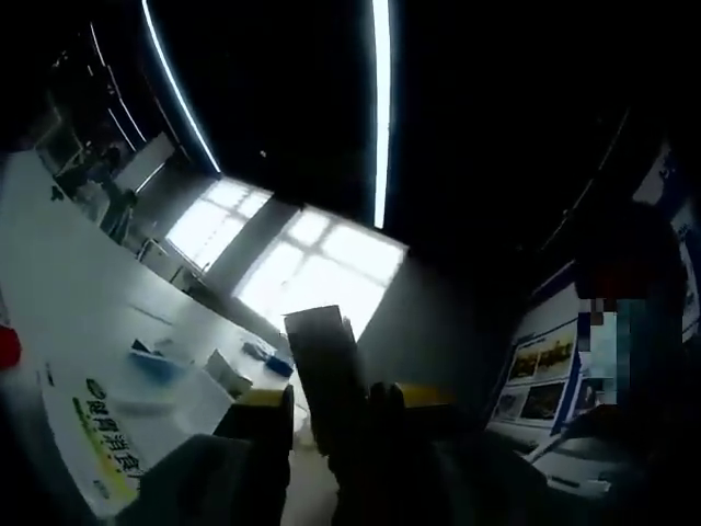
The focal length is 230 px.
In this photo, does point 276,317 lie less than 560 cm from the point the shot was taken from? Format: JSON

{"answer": true}

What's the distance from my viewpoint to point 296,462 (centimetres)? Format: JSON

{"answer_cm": 28.2}

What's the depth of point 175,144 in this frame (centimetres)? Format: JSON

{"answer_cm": 374.0}

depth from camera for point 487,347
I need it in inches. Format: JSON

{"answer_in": 82.5}

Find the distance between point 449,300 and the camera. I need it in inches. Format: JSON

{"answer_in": 96.2}

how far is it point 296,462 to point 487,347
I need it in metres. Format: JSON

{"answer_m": 2.465}

